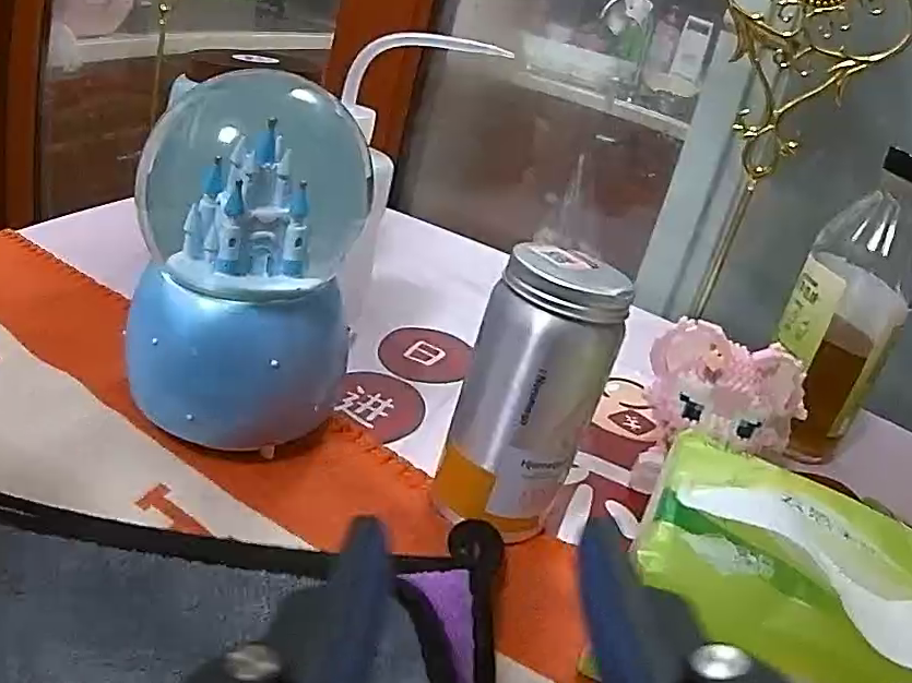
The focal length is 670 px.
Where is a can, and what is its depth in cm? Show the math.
Position in the image: (548, 340)
Edges: (469, 370), (592, 413)
Size in pixels = sqrt((592 - 469)^2 + (413 - 370)^2) = 130 px
Real size: about 5.0 cm
Depth = focal length * real size / size in pixels = 670 * 5.0 / 130 = 25.8 cm
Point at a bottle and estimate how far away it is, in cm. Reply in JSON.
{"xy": [859, 282], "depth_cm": 34.3}
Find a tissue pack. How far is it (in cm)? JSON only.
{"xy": [792, 572], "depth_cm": 19.1}
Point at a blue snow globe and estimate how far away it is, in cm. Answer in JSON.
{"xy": [251, 192], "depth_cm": 24.7}
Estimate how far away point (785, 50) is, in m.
0.451
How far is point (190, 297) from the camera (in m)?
0.245
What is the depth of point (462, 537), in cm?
25.6
